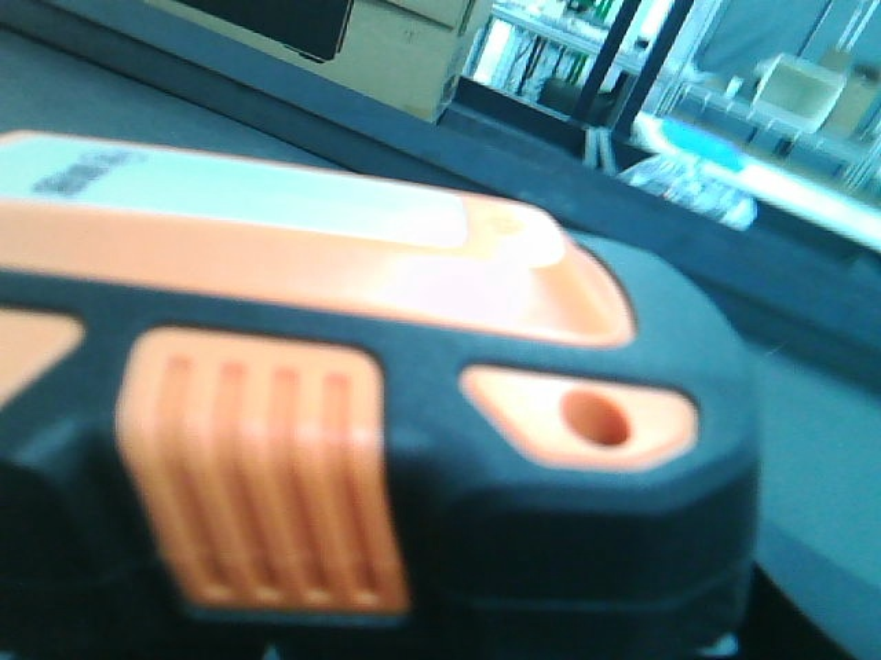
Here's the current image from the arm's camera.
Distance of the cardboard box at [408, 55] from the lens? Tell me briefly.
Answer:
71.2 centimetres or so.
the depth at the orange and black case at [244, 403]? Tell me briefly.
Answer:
About 5.6 centimetres from the camera.
